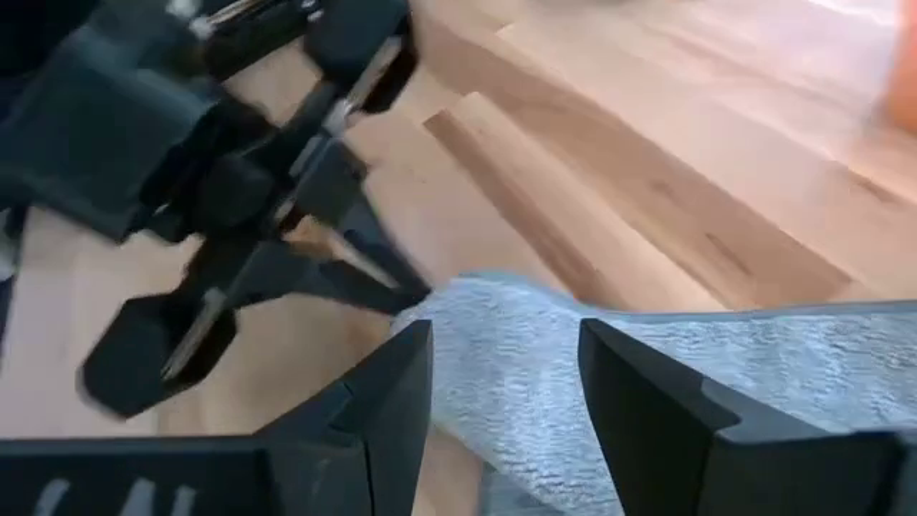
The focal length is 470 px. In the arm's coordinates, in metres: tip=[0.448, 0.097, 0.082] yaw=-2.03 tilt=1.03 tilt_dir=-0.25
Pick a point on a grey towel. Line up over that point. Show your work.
Grey towel: at (820, 359)
Spot straight below the gripper: (564, 433)
Error right in the image ~ 0.092 m
Error up in the image ~ 0.020 m
Image right, in the arm's axes = (cos(yaw), sin(yaw)) = (cos(-2.03), sin(-2.03)) = (-0.443, -0.896)
Image up, in the arm's axes = (-sin(yaw), cos(yaw)) = (0.896, -0.443)
Move = error right * image right + error up * image up = 0.092 * (-0.443, -0.896) + 0.020 * (0.896, -0.443) = (-0.023, -0.091) m
New position = tip + move = (0.448, 0.097) + (-0.023, -0.091) = (0.425, 0.006) m
Length of the move = sqrt((-0.023)**2 + (-0.091)**2) = 0.094 m
Lined up to begin with (within 0.02 m)? 0.094 >= 0.02, so no
